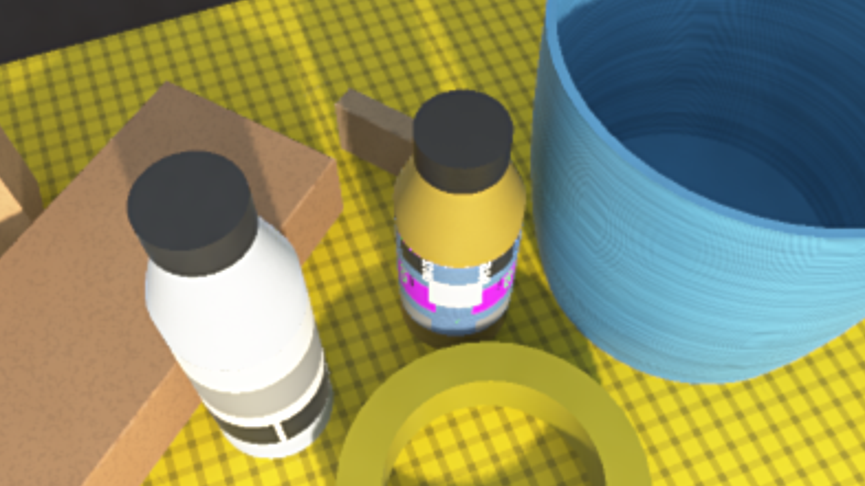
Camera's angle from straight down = 32°
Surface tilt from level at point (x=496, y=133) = 0°
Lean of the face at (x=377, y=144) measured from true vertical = 0°
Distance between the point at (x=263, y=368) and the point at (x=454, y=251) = 0.070 m
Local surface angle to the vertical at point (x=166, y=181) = 90°
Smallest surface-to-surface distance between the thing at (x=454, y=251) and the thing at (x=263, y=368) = 0.037 m
